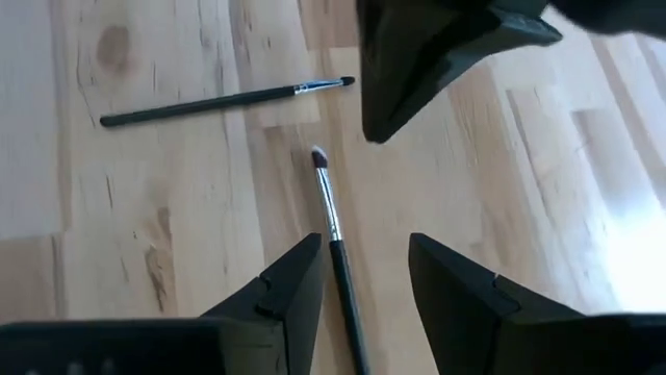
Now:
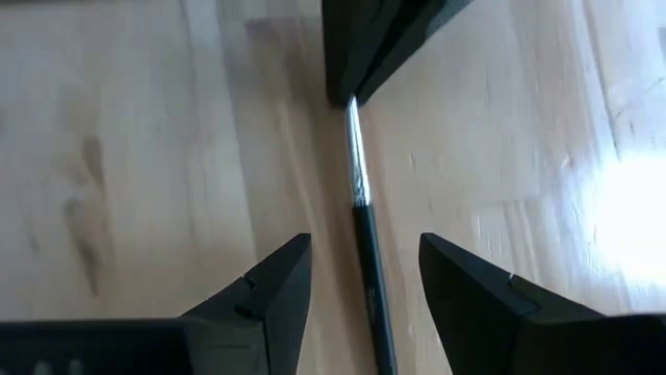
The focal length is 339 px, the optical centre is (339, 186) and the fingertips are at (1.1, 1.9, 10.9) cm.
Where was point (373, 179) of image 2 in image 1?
[347, 225]
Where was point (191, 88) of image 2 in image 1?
[228, 172]
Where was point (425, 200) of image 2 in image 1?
[393, 246]
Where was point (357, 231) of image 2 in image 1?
[333, 262]
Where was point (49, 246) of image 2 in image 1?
[135, 279]
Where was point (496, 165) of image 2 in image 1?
[446, 218]
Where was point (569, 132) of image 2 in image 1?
[503, 193]
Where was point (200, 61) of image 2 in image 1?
[233, 156]
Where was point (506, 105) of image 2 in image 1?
[452, 173]
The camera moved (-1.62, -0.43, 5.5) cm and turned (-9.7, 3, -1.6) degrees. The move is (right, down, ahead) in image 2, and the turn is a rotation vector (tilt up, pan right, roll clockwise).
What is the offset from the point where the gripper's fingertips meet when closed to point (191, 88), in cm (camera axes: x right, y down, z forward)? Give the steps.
In image 1: (228, 172)
Lens distortion: small, but the shift is too small to rely on once the turn is undone
Estimated depth ≈ 12.0 cm
Right of the camera = (x − centre x) × depth / focal length = (191 − 339) × 12.0 / 339 = -5.2 cm
Down from the camera = (y − centre y) × depth / focal length = (88 − 186) × 12.0 / 339 = -3.5 cm
From the fingertips = (right, down, depth) − fingertips = (-5.2, -3.5, 12.0) − (1.1, 1.9, 10.9) = (-6.3, -5.4, 1.1) cm
If I closed now, would that point be between the fingertips? no
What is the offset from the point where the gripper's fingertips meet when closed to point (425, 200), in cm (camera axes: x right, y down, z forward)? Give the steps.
In image 1: (393, 246)
Lens distortion: small
Without the rotation = (393, 246) rotated by (9.7, -3, 1.6) degrees = (373, 189)
Parallax in x = 373 − 425 = -52 px
Pixels from centre = 373 − 339 = 34 px
Depth = (focal length × move right − pixels from centre × move ahead) / parallax = (339 × (-1.62) − 34 × 5.5) / (-52) = (-549.18 − 187) / (-52) = -736.18 / (-52) = 14.2 cm
Right of the camera = (x − centre x) × depth / focal length = (425 − 339) × 14.2 / 339 = 3.6 cm
Down from the camera = (y − centre y) × depth / focal length = (200 − 186) × 14.2 / 339 = 0.6 cm
From the fingertips = (right, down, depth) − fingertips = (3.6, 0.6, 14.2) − (1.1, 1.9, 10.9) = (2.5, -1.3, 3.3) cm
If I closed now, would that point be between the fingertips? no
